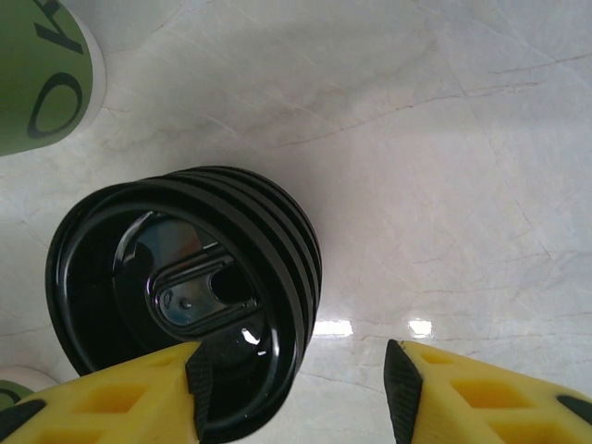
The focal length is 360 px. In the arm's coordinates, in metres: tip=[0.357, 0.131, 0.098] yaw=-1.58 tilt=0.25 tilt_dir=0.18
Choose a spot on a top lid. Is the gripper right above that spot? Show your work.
Top lid: pixel (185, 296)
Where the gripper would land: (299, 328)
Gap right in the image ≈ -0.041 m
Gap up in the image ≈ 0.002 m
Image right, in the arm's axes = (cos(yaw), sin(yaw)) = (cos(-1.58), sin(-1.58)) = (-0.009, -1.000)
Image up, in the arm's axes = (-sin(yaw), cos(yaw)) = (1.000, -0.009)
Move = gap right × image right + gap up × image up = -0.041 × (-0.009, -1.000) + 0.002 × (1.000, -0.009) = (0.002, 0.041) m
Goal = tip + move = (0.357, 0.131) + (0.002, 0.041) = (0.359, 0.172) m
Length of the move = √(0.002² + 0.041²) = 0.041 m
Lined up (within 0.02 m)? 0.041 ≥ 0.02, so no
